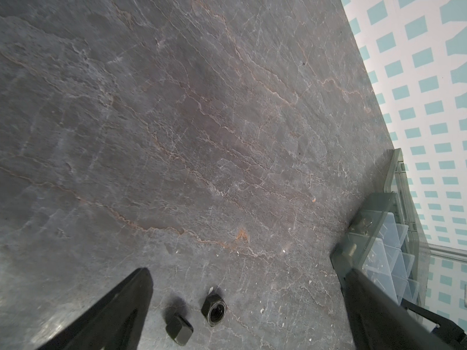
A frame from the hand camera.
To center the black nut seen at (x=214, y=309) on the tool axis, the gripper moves 3.0 cm to the left and 11.2 cm down.
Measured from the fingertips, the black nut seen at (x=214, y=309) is 12.7 cm away.
